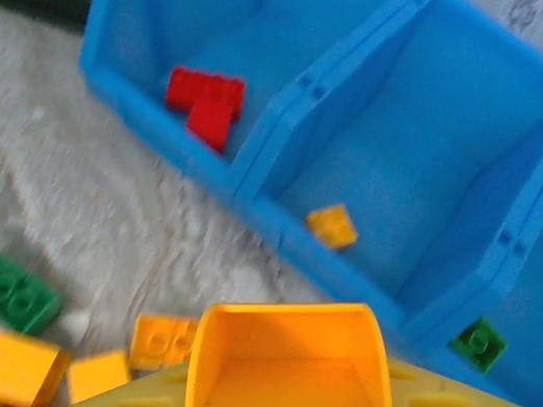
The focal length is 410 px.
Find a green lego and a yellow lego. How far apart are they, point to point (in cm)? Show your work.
Green lego: at (5, 290), depth ≈ 25.8 cm
Yellow lego: at (330, 223), depth ≈ 31.8 cm
Difference across the image ≈ 21.9 cm
Depth difference = 31.8 − 25.8 = 6.0 cm
Total distance = √(difference across the image² + depth difference²) = √(21.9² + 6.0²) = 22.7 cm
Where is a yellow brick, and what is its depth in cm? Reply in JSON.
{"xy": [19, 371], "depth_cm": 23.1}
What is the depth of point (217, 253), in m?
0.315
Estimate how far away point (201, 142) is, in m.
0.315
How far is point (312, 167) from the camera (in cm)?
35.9
